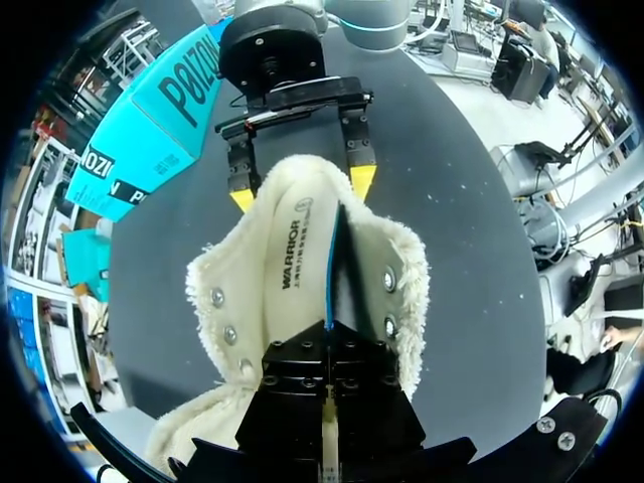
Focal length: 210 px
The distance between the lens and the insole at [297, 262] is thirteen centimetres.
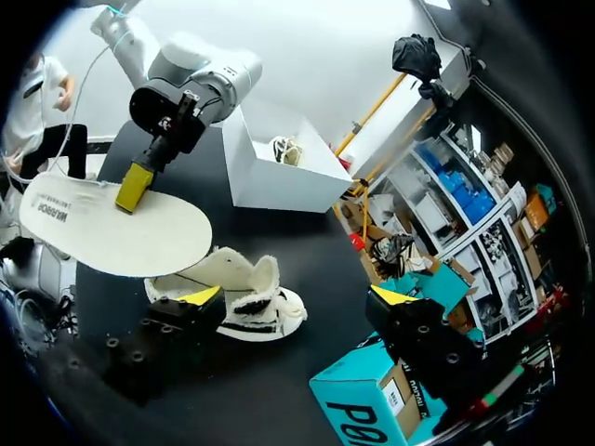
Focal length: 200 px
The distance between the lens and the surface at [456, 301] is one hundred thirteen centimetres.
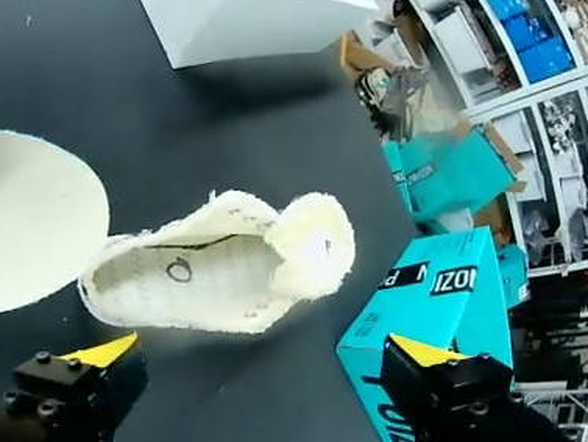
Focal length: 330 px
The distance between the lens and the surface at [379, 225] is fifty-three centimetres.
